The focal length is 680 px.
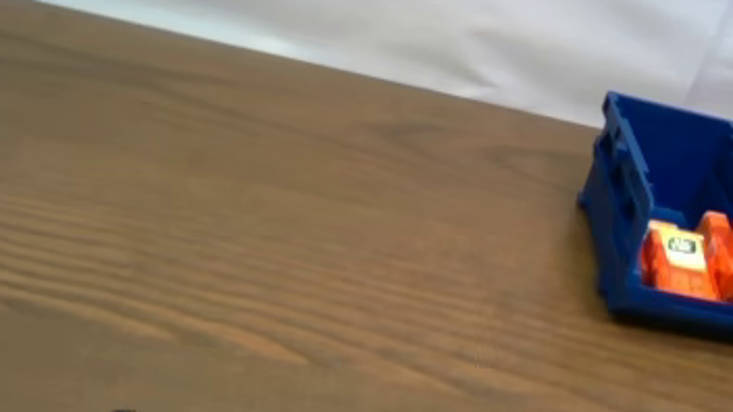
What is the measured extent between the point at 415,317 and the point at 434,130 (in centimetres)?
22.1

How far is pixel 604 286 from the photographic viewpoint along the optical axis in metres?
0.384

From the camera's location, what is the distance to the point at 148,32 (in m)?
0.612

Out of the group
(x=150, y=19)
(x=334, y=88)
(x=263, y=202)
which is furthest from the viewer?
(x=150, y=19)

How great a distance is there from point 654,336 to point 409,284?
0.146 metres

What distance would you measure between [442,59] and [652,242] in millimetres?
266

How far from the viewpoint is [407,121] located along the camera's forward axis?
1.796 feet

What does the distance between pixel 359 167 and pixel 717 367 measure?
0.866 ft

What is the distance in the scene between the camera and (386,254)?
0.401 meters

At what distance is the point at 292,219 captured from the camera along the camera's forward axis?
0.419 meters

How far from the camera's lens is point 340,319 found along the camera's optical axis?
353mm

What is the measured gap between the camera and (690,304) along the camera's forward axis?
1.155ft

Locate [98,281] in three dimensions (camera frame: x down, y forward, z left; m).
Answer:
(0.038, 0.353, 0.130)

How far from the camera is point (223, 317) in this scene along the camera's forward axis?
0.343 meters

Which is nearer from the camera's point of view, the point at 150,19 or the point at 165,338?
the point at 165,338

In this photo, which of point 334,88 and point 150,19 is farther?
point 150,19

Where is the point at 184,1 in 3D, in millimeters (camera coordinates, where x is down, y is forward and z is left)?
(-176, 607, 154)

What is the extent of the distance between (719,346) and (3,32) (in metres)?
0.570

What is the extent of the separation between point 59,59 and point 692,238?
476mm

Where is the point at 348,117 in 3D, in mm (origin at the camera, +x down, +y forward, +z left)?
(-69, 539, 12)

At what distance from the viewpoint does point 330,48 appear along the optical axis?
1.975 feet

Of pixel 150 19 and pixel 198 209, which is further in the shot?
pixel 150 19

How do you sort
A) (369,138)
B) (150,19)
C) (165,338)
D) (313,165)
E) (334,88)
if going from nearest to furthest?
1. (165,338)
2. (313,165)
3. (369,138)
4. (334,88)
5. (150,19)
